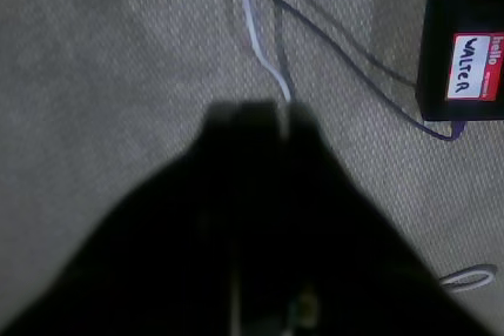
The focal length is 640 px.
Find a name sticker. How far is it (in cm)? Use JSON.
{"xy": [476, 55], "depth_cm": 63.8}
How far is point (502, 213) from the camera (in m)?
0.861
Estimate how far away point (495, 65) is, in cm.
64.3
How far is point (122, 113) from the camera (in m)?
0.782
